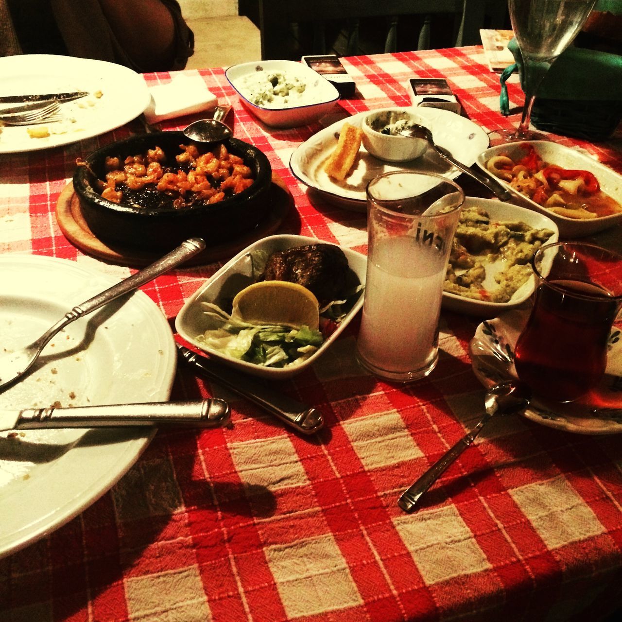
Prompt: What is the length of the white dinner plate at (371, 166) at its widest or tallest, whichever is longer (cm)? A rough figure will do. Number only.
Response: 20

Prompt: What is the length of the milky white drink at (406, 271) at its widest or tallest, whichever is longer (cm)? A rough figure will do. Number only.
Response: 14

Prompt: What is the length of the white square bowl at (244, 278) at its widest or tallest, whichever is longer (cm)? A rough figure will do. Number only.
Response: 14

